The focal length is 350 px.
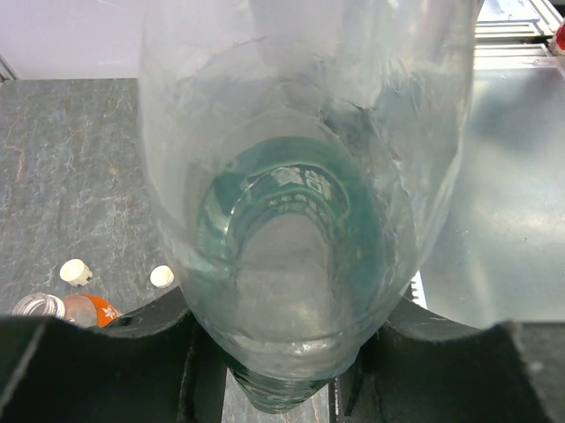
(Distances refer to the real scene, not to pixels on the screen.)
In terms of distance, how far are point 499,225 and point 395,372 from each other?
0.55m

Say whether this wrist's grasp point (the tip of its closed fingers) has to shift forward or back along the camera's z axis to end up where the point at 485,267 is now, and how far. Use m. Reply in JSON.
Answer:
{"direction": "forward", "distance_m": 0.338}

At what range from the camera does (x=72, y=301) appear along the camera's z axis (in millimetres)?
281

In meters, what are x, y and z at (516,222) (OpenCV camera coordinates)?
(0.351, 0.015, 0.525)

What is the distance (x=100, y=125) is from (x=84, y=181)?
0.460 feet

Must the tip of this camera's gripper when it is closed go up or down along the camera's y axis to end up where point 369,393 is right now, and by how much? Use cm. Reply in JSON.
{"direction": "down", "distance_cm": 2.5}

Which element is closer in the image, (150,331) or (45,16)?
(150,331)

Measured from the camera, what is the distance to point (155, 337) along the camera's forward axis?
0.06 meters

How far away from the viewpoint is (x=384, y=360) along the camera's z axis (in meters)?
0.07

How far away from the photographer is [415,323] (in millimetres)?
74

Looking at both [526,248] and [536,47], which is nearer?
[526,248]

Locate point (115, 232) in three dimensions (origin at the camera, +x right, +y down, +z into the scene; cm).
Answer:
(-27.1, 3.0, 54.0)

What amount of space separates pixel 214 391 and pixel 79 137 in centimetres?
70.3

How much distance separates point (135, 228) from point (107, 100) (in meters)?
0.34

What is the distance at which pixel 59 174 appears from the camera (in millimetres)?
608

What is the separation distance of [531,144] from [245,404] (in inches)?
24.87

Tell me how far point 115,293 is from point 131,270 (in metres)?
0.04

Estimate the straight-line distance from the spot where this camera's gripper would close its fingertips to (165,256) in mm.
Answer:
410

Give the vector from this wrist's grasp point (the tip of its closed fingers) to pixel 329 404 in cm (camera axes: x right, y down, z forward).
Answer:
(5.1, 20.6, 25.3)

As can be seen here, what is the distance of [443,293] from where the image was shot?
46.9 centimetres

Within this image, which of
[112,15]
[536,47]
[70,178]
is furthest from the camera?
[536,47]

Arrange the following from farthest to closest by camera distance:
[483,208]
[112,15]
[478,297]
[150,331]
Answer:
[112,15] → [483,208] → [478,297] → [150,331]

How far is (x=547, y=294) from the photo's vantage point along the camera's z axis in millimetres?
462

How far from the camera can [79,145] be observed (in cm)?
64.7

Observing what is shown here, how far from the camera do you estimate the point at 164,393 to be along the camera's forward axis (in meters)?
0.06

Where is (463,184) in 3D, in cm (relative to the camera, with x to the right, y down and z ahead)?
(29.0, -4.7, 56.8)

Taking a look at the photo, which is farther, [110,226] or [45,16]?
[45,16]
